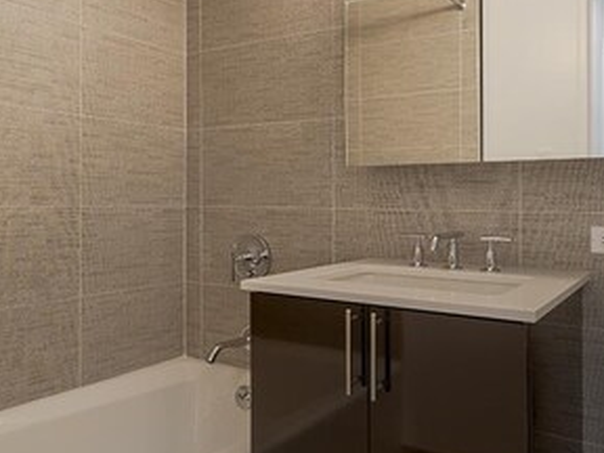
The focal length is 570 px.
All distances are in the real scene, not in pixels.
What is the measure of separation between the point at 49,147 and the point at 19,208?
22 centimetres

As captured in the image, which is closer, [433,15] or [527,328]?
[527,328]

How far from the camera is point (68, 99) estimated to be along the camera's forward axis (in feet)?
6.56

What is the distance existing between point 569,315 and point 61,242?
63.0 inches

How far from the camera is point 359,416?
1326 millimetres

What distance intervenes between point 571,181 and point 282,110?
3.45 feet

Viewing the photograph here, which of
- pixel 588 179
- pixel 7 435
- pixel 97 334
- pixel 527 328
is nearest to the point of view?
pixel 527 328

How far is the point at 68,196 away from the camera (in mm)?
2014

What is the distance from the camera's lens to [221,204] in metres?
2.30

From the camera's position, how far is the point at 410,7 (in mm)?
1785

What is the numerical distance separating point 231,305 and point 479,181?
43.7 inches

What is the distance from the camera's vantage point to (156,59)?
7.49 ft

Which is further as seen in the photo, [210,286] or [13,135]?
[210,286]

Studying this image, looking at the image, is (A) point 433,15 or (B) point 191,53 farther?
(B) point 191,53

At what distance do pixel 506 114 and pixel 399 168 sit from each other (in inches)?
15.6

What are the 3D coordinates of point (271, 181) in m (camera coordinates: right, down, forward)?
(-0.10, -0.17, 2.15)

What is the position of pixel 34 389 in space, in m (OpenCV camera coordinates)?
(-0.84, 0.52, 1.95)

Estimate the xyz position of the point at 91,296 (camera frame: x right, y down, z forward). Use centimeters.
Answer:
(-72, 24, 210)

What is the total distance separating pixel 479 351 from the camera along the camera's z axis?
1152mm

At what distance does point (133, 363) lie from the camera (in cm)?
224

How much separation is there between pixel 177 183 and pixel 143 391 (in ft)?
2.63

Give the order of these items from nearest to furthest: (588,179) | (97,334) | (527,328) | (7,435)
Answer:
(527,328)
(588,179)
(7,435)
(97,334)

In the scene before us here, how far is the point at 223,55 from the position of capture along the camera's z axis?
226 cm
